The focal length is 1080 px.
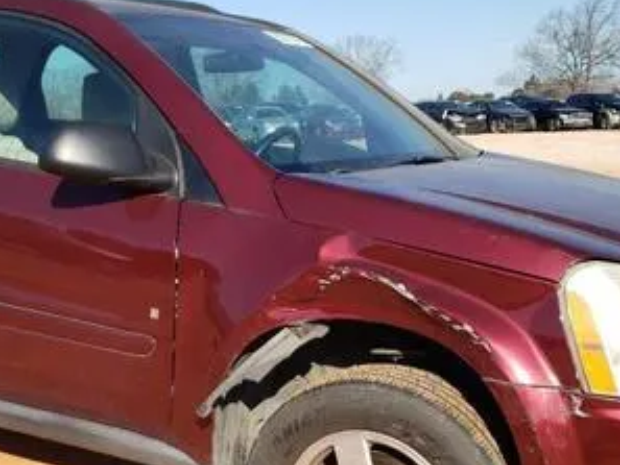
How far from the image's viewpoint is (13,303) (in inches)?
134

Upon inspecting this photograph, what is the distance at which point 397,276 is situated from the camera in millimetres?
2876

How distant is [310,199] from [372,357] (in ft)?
1.59

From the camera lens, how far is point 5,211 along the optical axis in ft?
11.1

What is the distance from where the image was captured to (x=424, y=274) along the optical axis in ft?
9.37

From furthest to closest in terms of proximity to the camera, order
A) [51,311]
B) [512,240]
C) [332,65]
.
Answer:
[332,65]
[51,311]
[512,240]

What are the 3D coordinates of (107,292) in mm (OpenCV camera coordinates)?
(-614, 182, 3232)

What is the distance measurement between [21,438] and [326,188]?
211 cm

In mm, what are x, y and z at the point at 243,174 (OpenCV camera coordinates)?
(-196, -169, 3161)

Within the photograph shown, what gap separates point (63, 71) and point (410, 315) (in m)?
1.50

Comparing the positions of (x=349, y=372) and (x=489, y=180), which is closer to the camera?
(x=349, y=372)

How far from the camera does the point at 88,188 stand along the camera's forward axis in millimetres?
3284

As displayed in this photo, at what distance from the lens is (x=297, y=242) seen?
302 centimetres

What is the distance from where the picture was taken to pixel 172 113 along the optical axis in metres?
3.30

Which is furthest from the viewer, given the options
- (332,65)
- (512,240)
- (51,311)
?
(332,65)

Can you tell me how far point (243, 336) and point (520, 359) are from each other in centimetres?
78

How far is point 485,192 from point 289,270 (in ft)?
2.20

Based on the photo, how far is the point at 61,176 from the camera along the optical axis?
10.2 ft

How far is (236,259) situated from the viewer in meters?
3.07

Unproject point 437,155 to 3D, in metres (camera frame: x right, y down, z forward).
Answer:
(0.45, -0.27, 3.98)

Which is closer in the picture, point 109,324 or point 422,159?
point 109,324

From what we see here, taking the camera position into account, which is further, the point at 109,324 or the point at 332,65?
the point at 332,65

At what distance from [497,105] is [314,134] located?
44.2 meters
